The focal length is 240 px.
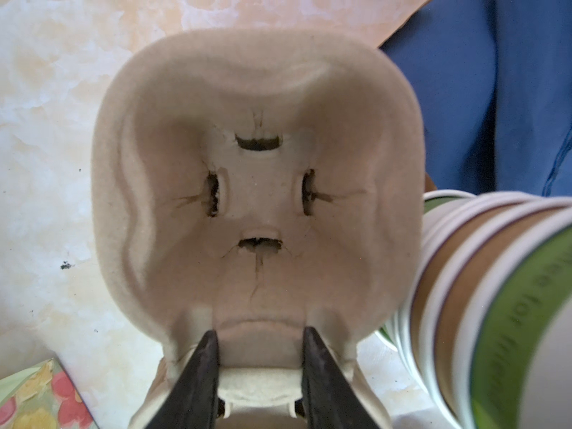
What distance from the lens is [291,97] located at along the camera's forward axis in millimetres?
81

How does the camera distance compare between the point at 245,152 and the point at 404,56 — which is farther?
the point at 404,56

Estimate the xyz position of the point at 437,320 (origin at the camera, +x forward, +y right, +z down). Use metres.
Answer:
(0.085, 0.048, 0.032)

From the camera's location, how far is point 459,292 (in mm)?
80

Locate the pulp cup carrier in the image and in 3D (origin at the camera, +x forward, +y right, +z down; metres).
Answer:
(257,167), at (0.116, -0.014, -0.022)

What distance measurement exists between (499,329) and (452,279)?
0.057 feet

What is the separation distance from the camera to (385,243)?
88 millimetres

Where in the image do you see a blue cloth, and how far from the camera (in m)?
(521,93), 0.162 m

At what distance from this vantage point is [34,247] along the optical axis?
180 mm

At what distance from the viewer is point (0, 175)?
0.547 ft

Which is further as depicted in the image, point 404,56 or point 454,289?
point 404,56

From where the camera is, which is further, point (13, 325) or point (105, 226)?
point (13, 325)

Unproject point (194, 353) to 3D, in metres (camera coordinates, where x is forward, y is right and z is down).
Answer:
(0.078, -0.030, 0.042)

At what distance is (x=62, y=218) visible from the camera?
0.180m

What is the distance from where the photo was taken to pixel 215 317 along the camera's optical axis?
3.65 inches

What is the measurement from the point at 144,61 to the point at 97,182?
1.50 inches

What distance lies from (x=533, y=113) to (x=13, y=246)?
38.6 centimetres

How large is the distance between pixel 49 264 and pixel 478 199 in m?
0.289

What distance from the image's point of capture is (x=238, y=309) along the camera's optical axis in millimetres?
94
